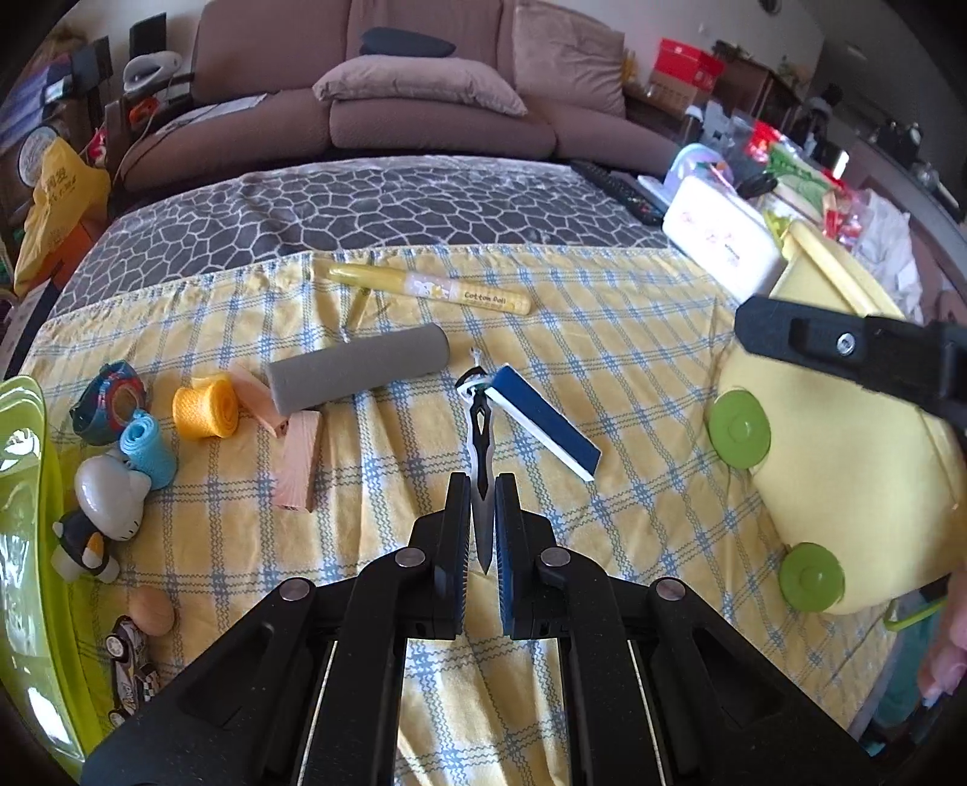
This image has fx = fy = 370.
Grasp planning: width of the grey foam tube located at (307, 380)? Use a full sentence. Width-wise, the grey foam tube located at (307, 380) comes in at 26 mm.
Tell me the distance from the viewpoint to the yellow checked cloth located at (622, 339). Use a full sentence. The distance from the camera to the yellow checked cloth located at (622, 339) comes out to 273 mm.
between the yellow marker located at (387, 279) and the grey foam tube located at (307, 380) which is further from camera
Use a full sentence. Checking the yellow marker located at (387, 279) against the grey foam tube located at (307, 380), the farther from the camera turns out to be the yellow marker.
